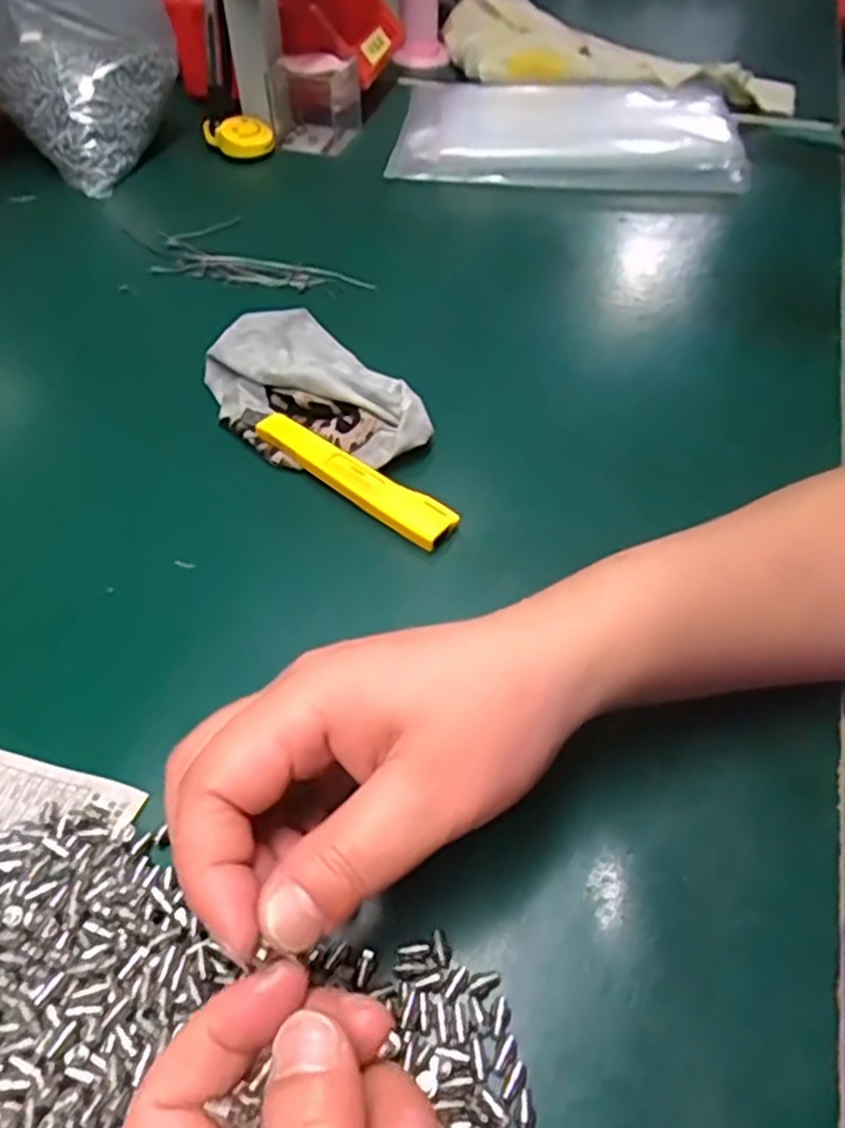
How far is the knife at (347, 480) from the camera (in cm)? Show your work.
Edge pixels: (257, 421), (447, 535)
Actual size across the view ~ 10.5 cm
Apparent size = sqrt((447 - 257)**2 + (535 - 421)**2) = 222 px
Focal length ~ 760 px
Depth = focal length * actual size / apparent size = 760 * 10.5 / 222 = 35.9 cm
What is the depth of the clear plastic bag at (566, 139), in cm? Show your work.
Edge pixels: (398, 135), (743, 142)
Actual size across the view ~ 28.2 cm
Apparent size = sqrt((743 - 398)**2 + (142 - 135)**2) = 345 px
Depth = focal length * actual size / apparent size = 760 * 28.2 / 345 = 62.1 cm
